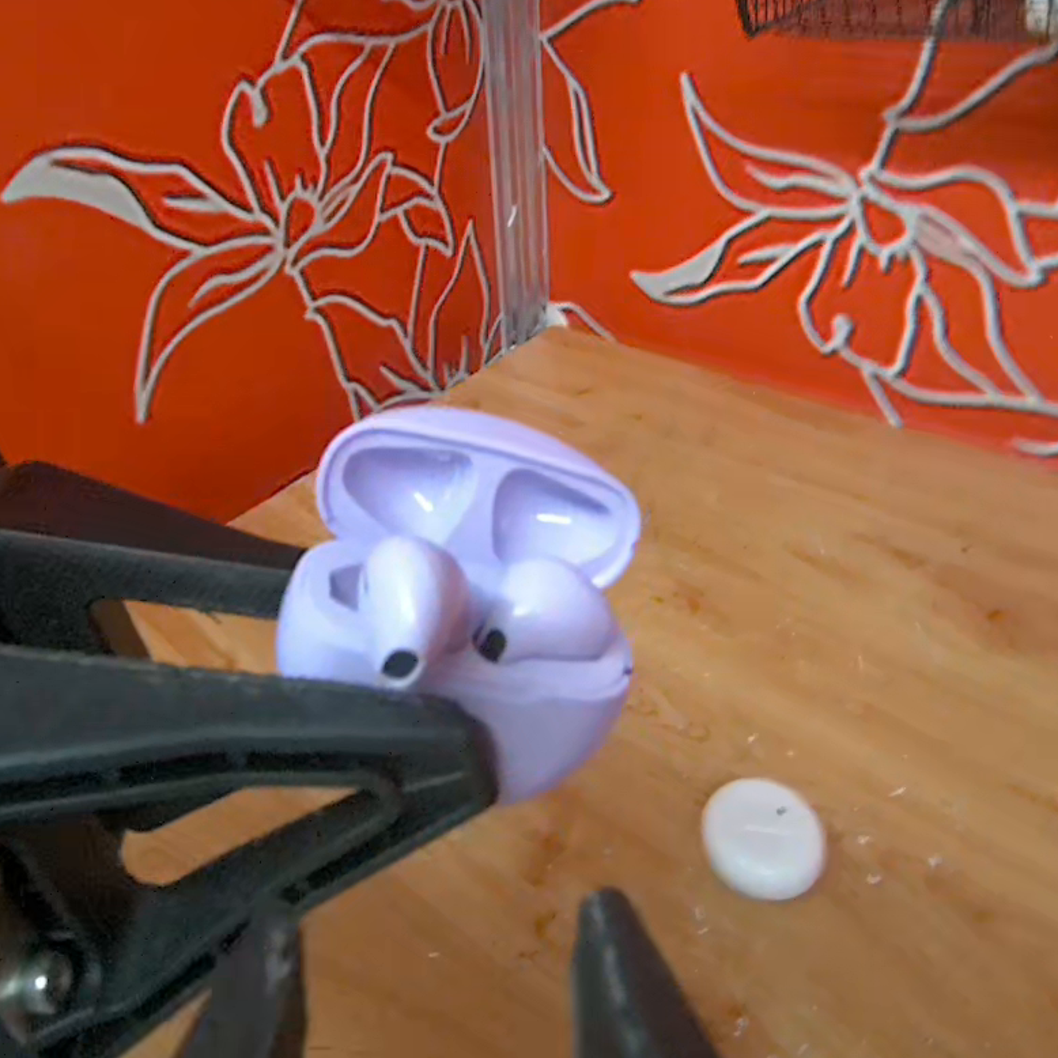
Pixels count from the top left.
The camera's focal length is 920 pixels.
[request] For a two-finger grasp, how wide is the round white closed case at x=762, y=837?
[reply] 4.9cm
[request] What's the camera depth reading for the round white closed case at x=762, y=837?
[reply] 38.2cm
